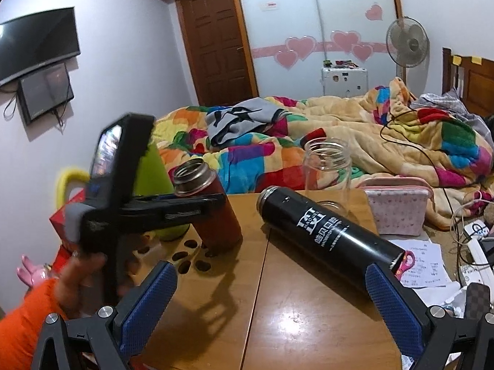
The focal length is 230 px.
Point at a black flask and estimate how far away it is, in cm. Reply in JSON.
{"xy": [329, 236], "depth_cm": 23.5}
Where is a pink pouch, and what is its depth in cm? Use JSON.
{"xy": [398, 207], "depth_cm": 45.7}
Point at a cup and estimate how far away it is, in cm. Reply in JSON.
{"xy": [221, 230], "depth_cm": 30.2}
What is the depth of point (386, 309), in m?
0.088
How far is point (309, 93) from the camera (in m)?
2.009
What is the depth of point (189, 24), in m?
2.038
